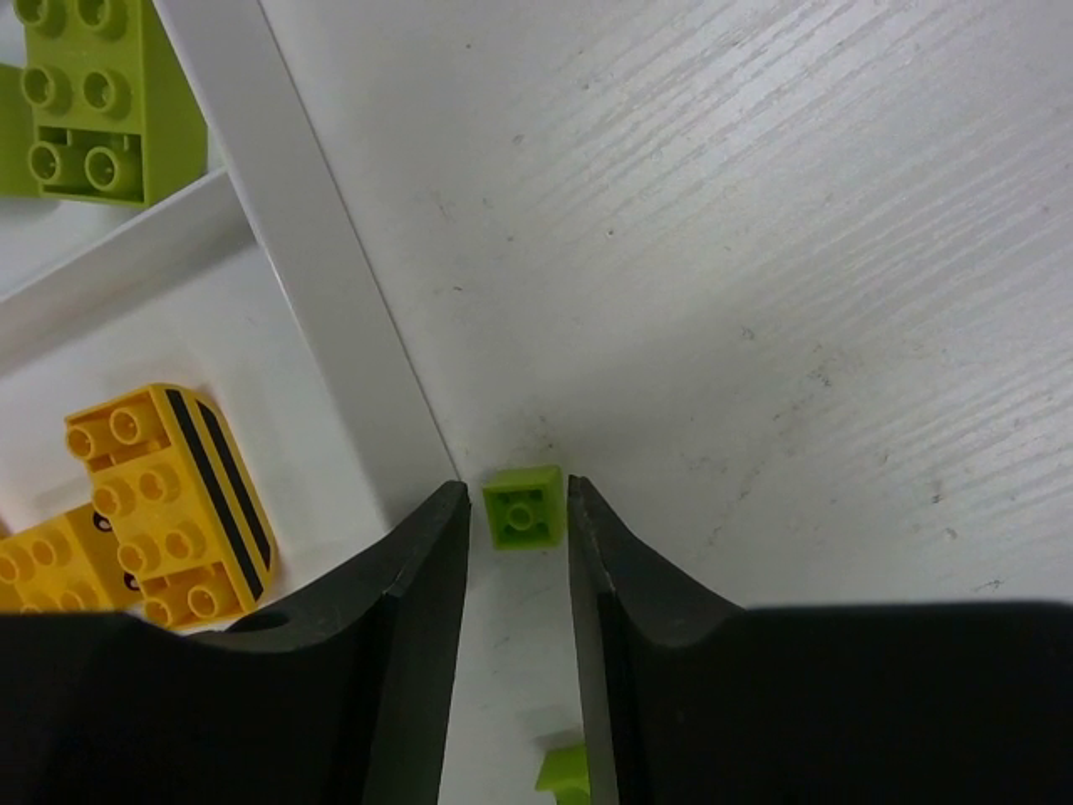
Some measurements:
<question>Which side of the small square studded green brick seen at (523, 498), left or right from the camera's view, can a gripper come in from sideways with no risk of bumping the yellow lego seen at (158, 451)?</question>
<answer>Right.</answer>
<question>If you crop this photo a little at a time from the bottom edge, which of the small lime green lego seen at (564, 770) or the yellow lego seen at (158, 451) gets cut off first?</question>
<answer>The small lime green lego.</answer>
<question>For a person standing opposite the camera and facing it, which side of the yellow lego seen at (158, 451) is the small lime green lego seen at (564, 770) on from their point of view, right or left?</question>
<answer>Left.</answer>
